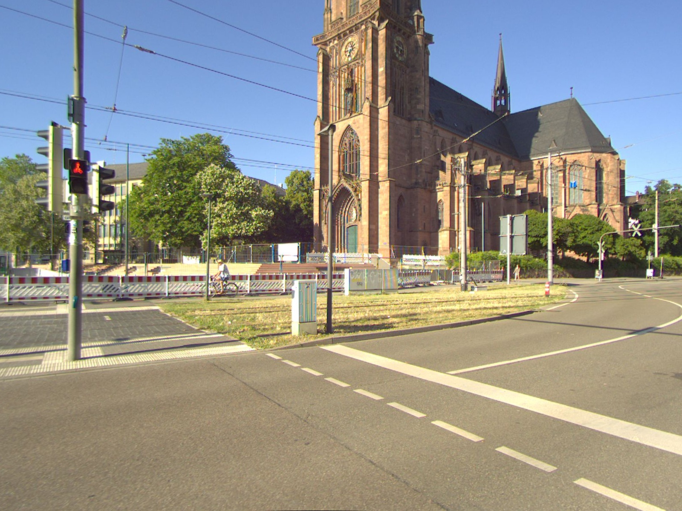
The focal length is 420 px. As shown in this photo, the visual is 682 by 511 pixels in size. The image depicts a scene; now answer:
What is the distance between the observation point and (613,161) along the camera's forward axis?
78.1 m

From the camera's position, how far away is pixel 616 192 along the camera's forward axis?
7775 cm

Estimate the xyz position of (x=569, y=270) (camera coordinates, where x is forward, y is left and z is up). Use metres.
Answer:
(55.48, -29.21, -1.89)

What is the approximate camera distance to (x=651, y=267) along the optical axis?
69.4 metres

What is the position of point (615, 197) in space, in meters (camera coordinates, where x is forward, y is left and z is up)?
(78.29, -49.24, 9.93)

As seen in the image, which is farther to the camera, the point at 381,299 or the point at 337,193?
the point at 337,193

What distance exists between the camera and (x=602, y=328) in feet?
35.1

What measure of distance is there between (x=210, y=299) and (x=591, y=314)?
1438cm

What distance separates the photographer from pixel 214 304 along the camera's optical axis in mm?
16490

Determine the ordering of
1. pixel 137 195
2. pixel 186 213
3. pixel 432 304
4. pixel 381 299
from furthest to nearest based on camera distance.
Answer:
pixel 137 195 → pixel 186 213 → pixel 381 299 → pixel 432 304

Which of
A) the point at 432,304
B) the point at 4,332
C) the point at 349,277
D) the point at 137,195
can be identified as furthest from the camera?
the point at 137,195

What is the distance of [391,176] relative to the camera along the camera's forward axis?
2199 inches

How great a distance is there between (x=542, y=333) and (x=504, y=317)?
10.3ft

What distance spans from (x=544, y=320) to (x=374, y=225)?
41053 mm

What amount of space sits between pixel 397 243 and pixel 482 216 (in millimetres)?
13274

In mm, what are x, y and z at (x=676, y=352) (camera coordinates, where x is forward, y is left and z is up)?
(7667, -5869, -1643)

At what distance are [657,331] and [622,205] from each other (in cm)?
8048

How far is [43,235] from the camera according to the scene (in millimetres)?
60385

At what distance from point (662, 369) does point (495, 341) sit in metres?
2.87

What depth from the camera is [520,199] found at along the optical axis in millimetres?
71192

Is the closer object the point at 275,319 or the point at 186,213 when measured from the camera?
the point at 275,319

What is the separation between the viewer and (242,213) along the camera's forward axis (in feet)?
169

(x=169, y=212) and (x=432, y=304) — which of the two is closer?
(x=432, y=304)
